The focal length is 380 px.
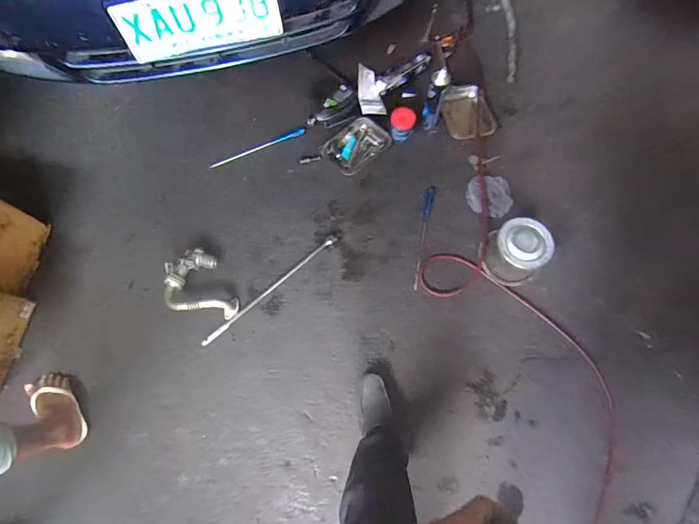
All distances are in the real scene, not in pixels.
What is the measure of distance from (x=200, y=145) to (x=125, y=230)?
0.424 m

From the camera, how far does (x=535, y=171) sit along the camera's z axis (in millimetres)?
1506

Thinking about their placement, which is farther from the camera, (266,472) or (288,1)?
(266,472)

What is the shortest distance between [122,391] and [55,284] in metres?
0.472

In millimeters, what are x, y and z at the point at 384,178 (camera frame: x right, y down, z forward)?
(134, -318, 1459)

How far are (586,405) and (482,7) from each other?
1.674 m

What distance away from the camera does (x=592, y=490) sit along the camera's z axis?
3.728 feet

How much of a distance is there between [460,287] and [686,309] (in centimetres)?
68.7

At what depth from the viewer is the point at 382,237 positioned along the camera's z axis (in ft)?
4.550

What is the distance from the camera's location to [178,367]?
4.030 feet

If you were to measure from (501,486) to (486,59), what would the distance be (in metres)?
1.662

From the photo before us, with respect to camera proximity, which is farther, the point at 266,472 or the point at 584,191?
the point at 584,191

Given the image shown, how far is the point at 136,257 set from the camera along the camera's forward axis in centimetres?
137.4

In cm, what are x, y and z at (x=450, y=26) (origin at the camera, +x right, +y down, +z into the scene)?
(46.6, -108.7, 176.5)

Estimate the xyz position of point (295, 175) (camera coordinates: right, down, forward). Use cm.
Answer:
(-20.3, -32.5, 144.5)

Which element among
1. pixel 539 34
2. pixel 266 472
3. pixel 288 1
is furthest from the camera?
pixel 539 34

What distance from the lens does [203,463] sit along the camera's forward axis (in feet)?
3.867

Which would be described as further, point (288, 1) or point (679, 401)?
point (679, 401)

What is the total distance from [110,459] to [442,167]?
1.484 metres

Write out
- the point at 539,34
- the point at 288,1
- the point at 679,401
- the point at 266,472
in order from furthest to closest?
1. the point at 539,34
2. the point at 679,401
3. the point at 266,472
4. the point at 288,1

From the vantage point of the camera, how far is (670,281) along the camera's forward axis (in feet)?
3.981

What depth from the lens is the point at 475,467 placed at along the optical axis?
1136 millimetres

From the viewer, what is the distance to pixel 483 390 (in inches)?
47.64
